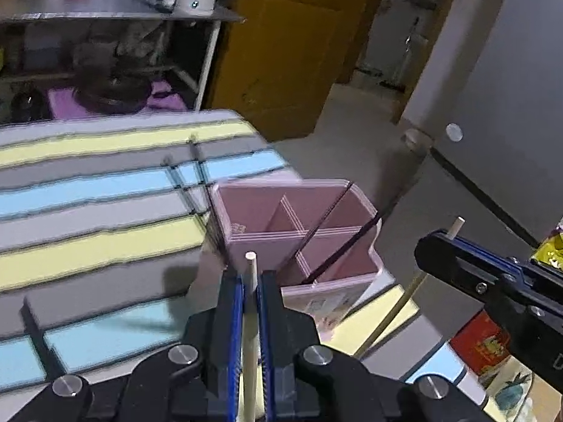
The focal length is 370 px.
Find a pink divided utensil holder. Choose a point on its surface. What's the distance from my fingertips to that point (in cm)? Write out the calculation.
Where the fingertips would meet: at (251, 281), depth ≈ 13.1 cm
Pink divided utensil holder: at (265, 218), depth ≈ 35.7 cm
Forward = object depth - fingertip depth = 35.7 - 13.1 = 22.6 cm
Right of the fingertips ≈ 1.3 cm
Down from the fingertips ≈ -0.1 cm
Straight-line distance = √(forward² + right² + down²) = √(22.6² + 1.3² + (-0.1)²) = 22.6 cm
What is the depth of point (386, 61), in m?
3.648
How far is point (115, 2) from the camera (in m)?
1.174
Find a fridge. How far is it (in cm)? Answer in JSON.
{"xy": [542, 106], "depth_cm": 78.9}
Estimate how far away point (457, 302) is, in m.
1.164
